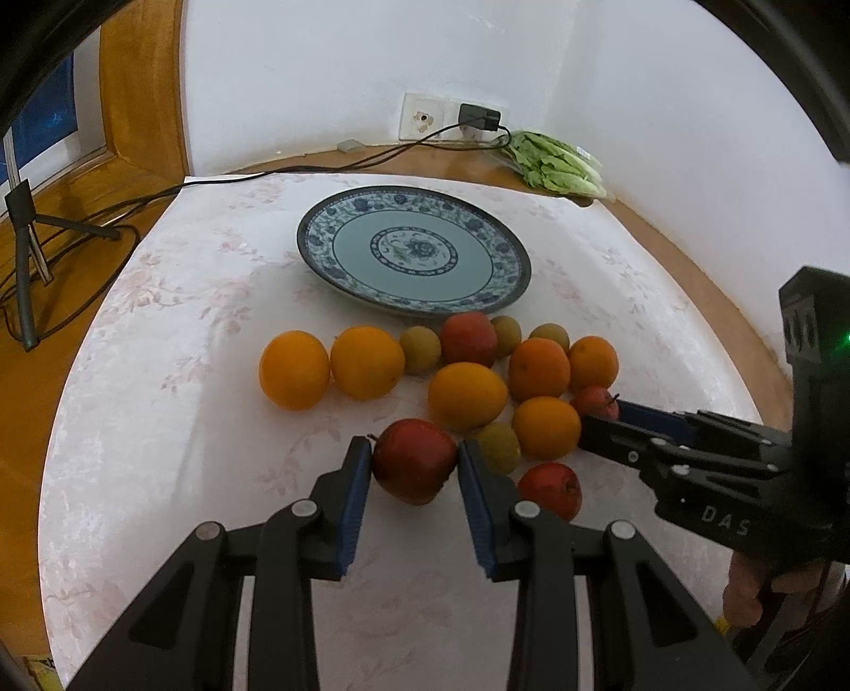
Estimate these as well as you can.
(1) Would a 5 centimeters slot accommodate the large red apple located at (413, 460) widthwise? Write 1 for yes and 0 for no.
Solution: 1
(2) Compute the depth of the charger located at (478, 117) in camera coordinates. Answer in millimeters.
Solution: 425 millimeters, roughly.
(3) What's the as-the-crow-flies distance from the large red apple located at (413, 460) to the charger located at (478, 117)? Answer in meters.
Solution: I'd say 0.559 meters.
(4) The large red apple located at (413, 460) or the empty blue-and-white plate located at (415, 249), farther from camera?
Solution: I think the empty blue-and-white plate.
